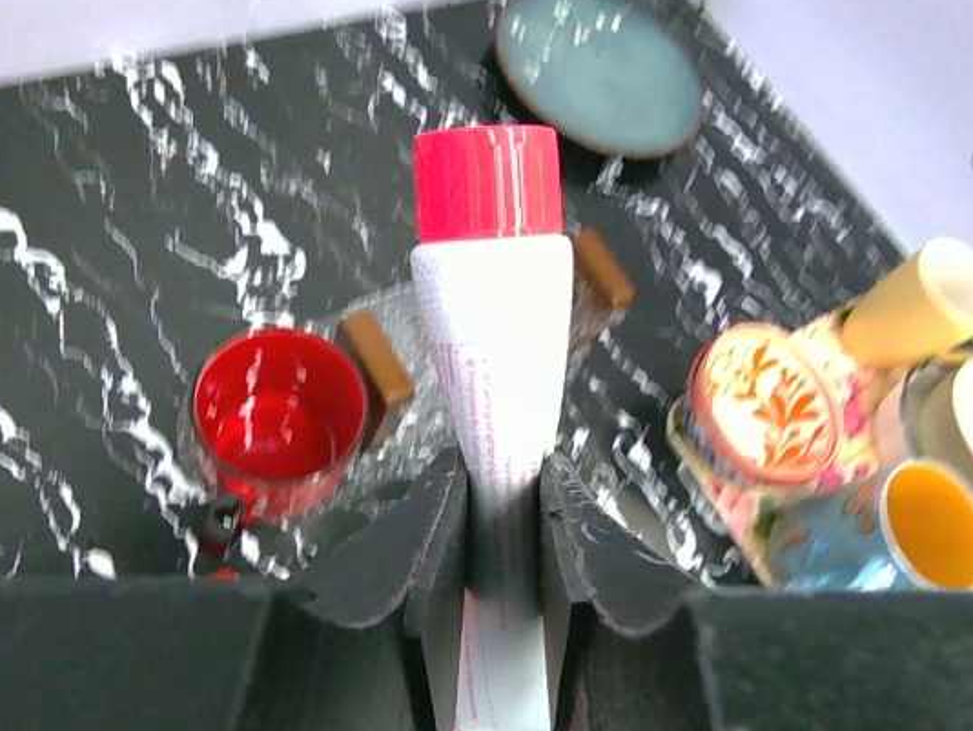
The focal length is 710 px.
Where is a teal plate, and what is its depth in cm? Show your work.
Location: (600, 68)
Edge pixels: (494, 36), (700, 105)
Size in the image = √((700 - 494)² + (105 - 36)²) = 217 px
Real size ≈ 21.0 cm
Distance = focal length · real size / size in the image = 710 · 21.0 / 217 = 68.7 cm
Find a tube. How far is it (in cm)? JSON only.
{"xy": [491, 361], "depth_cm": 12.6}
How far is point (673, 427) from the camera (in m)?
0.525
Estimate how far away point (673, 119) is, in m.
0.678
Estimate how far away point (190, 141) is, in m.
0.512
